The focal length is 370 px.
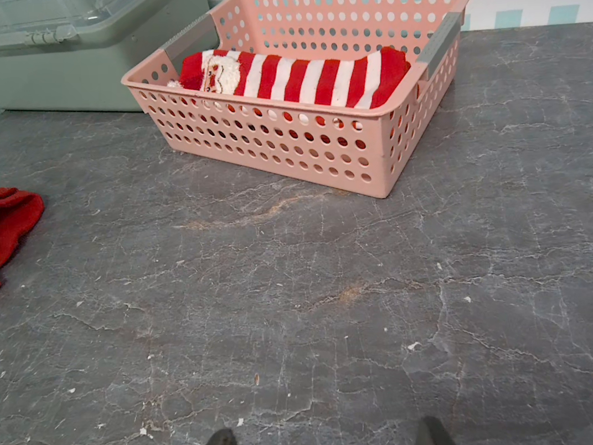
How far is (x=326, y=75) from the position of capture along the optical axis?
14.68 inches

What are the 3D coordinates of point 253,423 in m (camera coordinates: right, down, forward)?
(-0.025, 0.113, 0.219)

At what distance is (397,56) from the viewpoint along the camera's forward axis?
345 mm

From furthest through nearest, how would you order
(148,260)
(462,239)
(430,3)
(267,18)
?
1. (267,18)
2. (430,3)
3. (148,260)
4. (462,239)

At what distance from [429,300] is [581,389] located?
3.62 inches

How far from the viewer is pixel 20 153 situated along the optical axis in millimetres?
554

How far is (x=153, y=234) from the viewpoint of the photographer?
363mm

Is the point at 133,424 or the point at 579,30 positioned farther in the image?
the point at 579,30

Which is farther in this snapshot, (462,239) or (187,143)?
(187,143)

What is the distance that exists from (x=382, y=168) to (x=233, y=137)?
0.15 metres

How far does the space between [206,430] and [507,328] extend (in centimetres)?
19.3

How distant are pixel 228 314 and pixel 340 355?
0.09 metres

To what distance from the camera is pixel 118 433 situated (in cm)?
23.8

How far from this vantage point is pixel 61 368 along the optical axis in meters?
0.28

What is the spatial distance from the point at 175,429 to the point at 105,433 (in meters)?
0.05

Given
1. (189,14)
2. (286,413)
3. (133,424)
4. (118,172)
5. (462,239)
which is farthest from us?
(189,14)

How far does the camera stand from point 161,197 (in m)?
0.40

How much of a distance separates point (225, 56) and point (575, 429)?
0.41 metres

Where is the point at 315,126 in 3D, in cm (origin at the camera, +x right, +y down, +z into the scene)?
(1.6, -6.7, 28.9)

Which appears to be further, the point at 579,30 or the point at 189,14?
the point at 189,14

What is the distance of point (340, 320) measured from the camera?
0.25 meters

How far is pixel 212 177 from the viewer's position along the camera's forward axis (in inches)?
15.73

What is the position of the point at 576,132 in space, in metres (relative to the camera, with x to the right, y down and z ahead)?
(0.240, -0.071, 0.307)
